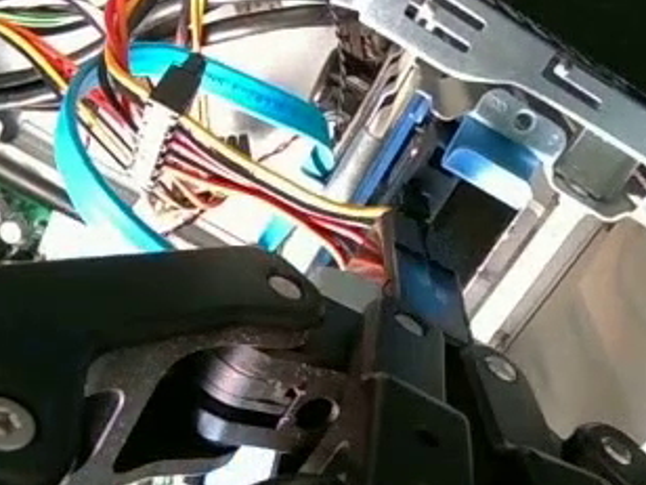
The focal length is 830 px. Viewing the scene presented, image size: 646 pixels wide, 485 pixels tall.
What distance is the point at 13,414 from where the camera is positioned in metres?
0.075

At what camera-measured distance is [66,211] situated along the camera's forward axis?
0.323 m

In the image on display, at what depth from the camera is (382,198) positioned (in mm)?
165

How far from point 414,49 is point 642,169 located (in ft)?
0.169

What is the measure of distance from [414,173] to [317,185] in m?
0.066

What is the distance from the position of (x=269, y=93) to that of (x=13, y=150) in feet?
0.528

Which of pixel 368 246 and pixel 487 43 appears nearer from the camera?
pixel 487 43

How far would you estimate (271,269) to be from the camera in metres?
0.116

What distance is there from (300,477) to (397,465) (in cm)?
1.1

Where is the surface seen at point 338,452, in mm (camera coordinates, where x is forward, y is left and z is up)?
(97, -2, -25)

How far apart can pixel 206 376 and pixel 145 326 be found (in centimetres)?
1.9

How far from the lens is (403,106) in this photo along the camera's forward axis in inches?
6.42

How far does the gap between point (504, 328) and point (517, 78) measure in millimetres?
209

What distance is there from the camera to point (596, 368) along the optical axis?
24.5cm

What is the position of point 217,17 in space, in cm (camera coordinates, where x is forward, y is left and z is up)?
(23.9, 2.9, 6.2)

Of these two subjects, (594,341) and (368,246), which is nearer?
(368,246)

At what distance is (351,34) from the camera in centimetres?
26.4

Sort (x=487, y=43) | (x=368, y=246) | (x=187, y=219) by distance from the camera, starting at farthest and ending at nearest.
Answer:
(x=187, y=219) → (x=368, y=246) → (x=487, y=43)

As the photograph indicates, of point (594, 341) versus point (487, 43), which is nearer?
point (487, 43)

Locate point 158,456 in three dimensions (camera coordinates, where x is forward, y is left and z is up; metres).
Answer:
(0.109, 0.022, -0.029)

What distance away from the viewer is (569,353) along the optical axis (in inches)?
10.73

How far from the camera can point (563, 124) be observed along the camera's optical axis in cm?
14.6

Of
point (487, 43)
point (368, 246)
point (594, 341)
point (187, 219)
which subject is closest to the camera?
point (487, 43)
